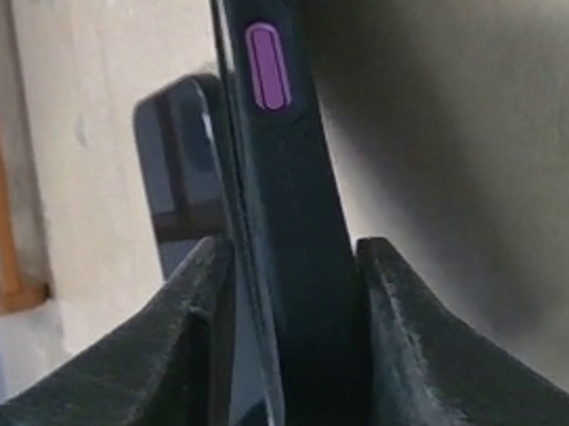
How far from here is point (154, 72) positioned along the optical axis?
321mm

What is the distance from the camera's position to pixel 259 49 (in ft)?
0.492

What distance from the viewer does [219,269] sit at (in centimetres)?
12.8

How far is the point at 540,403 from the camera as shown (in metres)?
0.081

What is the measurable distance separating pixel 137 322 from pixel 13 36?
43.6 centimetres

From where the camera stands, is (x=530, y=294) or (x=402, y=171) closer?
(x=530, y=294)

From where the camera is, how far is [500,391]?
8.5 centimetres

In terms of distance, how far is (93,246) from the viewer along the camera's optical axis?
16.99 inches

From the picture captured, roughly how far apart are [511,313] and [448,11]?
2.36 inches

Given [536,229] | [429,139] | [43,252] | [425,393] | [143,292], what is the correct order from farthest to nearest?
[43,252]
[143,292]
[429,139]
[536,229]
[425,393]

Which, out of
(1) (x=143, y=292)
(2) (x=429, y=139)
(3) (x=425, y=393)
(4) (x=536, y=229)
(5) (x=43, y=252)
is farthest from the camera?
(5) (x=43, y=252)

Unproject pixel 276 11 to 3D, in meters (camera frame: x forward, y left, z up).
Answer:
(0.153, 0.001, 0.034)

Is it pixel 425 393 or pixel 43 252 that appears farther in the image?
pixel 43 252

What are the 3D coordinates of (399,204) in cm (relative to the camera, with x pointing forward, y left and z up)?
(20.3, -2.6, 0.2)

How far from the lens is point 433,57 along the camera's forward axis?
18.3cm

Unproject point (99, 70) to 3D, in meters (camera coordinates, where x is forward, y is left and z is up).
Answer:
(0.378, 0.076, 0.059)

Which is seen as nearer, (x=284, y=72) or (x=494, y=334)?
(x=284, y=72)

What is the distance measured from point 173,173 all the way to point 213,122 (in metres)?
0.040

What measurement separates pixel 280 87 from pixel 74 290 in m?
0.354

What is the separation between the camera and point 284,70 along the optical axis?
0.148 meters

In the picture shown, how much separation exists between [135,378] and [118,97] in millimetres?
284

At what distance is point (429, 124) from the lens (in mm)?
188

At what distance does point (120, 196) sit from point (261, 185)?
252 millimetres
